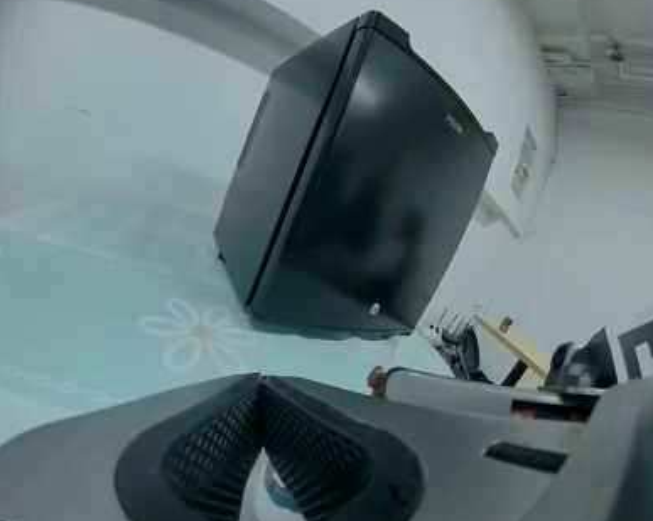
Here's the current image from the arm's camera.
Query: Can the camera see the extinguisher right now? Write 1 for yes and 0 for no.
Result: 0
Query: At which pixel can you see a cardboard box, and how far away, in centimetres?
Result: I can't answer that: there isn't a cardboard box in the photo.
